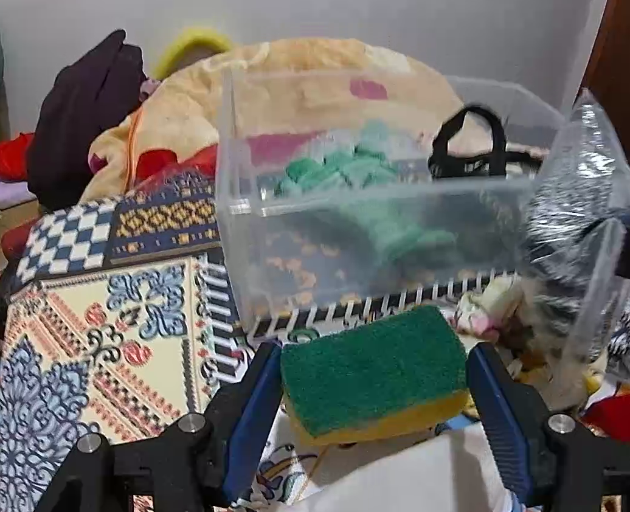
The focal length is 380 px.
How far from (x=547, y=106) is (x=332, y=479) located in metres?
0.312

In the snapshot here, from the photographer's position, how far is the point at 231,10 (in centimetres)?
122.6

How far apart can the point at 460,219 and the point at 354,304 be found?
0.237 ft

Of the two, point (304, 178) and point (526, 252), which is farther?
point (304, 178)

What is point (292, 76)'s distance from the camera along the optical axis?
0.827ft

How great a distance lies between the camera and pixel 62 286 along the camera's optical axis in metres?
0.204

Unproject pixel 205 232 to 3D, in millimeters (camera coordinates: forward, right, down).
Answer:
(241, -73, -15)

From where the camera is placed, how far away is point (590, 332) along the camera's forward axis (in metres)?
0.108

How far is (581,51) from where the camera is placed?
5.330 ft

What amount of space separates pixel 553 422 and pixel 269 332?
0.143 metres

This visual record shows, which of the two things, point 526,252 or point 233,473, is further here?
point 526,252

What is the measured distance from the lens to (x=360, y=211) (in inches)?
5.80

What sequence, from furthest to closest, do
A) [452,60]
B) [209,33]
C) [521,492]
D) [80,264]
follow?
[452,60] > [209,33] > [80,264] > [521,492]

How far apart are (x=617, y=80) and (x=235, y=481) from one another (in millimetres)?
2427

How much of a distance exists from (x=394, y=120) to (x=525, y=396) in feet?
0.854

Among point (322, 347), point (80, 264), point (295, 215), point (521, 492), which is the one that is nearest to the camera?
point (521, 492)

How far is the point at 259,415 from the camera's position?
0.094m

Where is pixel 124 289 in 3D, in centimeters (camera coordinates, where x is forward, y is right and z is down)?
(20.5, -11.6, 1.9)

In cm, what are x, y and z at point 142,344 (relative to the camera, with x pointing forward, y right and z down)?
(18.0, -9.3, 4.6)

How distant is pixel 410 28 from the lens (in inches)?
56.57

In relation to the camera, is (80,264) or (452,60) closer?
(80,264)

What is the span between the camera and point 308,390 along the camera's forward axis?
0.111 m

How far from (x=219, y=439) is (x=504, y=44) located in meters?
2.120
